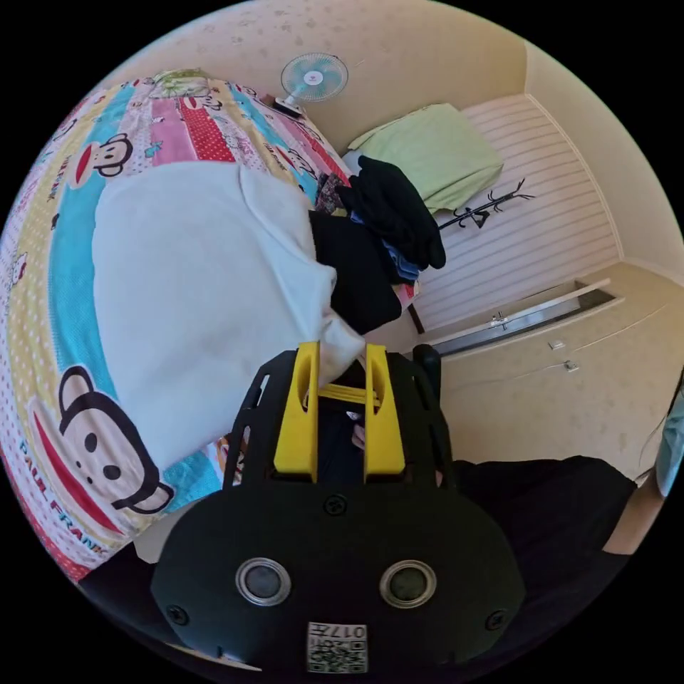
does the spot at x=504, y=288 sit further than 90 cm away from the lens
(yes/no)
Yes.
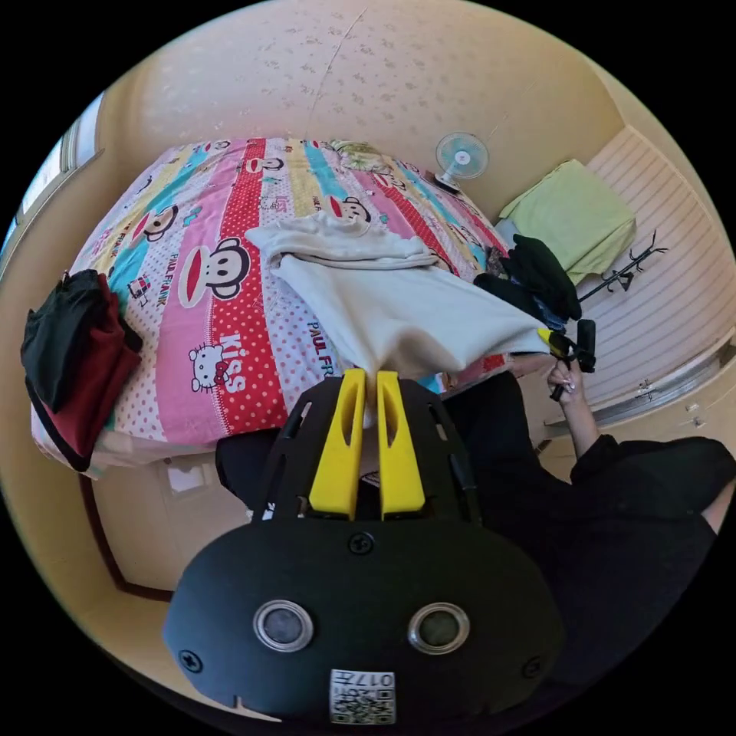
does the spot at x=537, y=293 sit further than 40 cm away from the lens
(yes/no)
Yes.
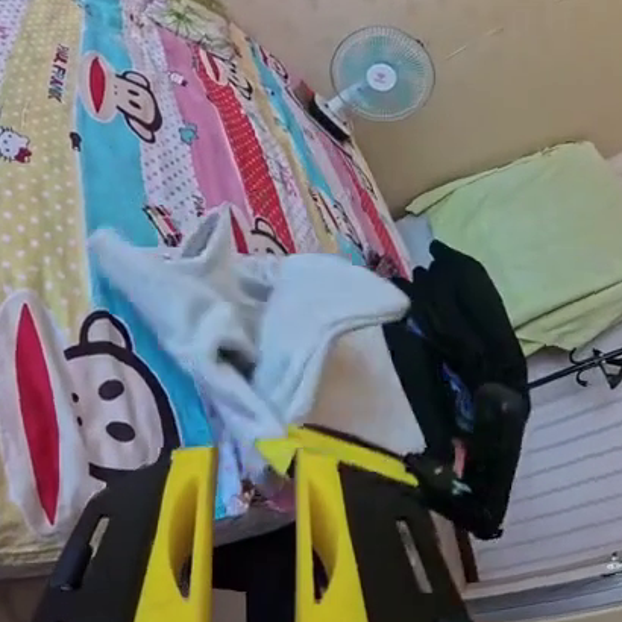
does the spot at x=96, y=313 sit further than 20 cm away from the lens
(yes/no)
Yes.
